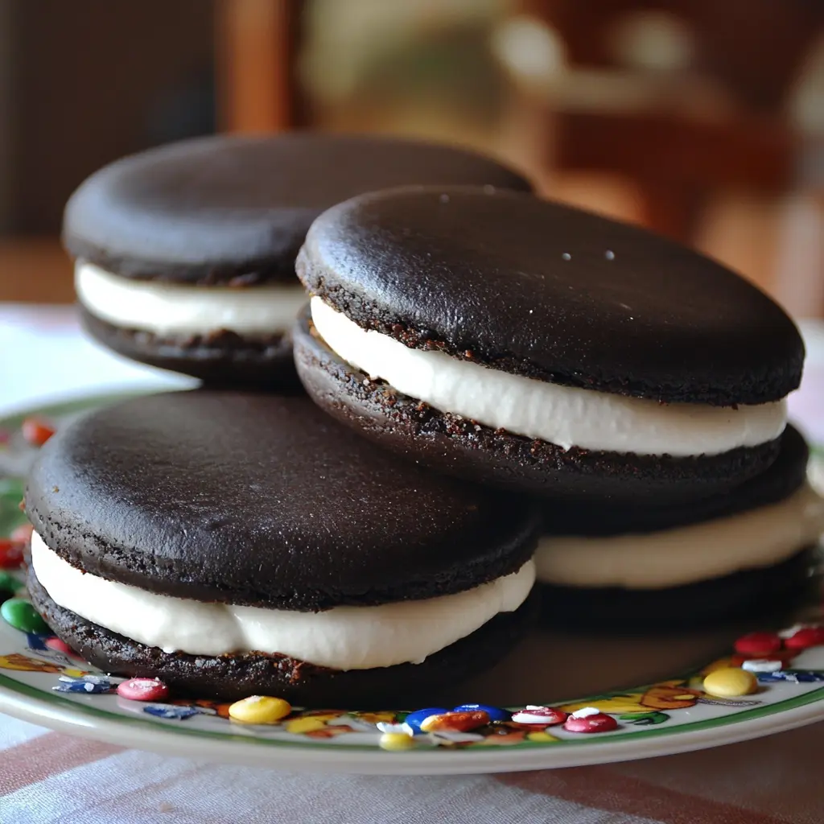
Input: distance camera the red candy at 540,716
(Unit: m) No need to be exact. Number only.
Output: 0.29
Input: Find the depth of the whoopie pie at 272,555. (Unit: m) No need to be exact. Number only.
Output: 0.30
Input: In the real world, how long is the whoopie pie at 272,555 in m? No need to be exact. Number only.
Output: 0.09
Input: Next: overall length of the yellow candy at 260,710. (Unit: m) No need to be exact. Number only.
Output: 0.01
